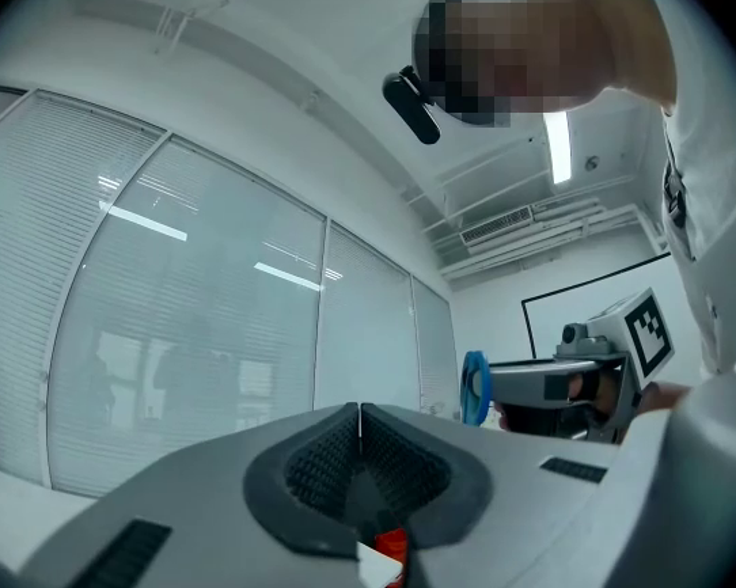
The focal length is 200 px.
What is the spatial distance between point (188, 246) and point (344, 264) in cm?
86.5

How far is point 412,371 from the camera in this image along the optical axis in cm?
155.0

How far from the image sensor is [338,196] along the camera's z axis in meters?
1.450

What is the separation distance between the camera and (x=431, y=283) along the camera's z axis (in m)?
2.261

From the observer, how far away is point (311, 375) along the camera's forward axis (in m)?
0.925

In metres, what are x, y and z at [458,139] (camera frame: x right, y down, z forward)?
(0.874, -1.490, 1.644)

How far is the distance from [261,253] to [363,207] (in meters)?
1.033

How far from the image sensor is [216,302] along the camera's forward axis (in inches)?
27.36

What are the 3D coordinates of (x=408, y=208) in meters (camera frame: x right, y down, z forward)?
(0.489, -1.040, 2.391)

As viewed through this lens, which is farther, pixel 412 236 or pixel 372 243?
pixel 412 236

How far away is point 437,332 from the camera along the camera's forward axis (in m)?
2.105

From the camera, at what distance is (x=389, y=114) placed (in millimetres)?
1470

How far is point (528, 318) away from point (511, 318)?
139.1 cm

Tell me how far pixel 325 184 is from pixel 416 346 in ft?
4.822

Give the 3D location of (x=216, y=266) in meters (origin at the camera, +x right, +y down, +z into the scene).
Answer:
(-0.623, -0.119, 0.725)

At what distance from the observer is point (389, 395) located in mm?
1273

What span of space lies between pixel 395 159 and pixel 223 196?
5.804 ft

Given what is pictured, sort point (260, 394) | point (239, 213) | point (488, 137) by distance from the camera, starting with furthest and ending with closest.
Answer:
point (488, 137) → point (239, 213) → point (260, 394)

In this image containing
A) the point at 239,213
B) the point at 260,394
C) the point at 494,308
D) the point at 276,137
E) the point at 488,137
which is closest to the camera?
the point at 260,394

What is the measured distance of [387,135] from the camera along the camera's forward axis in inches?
64.22

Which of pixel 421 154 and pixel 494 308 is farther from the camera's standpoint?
pixel 494 308

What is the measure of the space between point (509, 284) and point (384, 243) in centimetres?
174.4

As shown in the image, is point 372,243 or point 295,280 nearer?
point 295,280
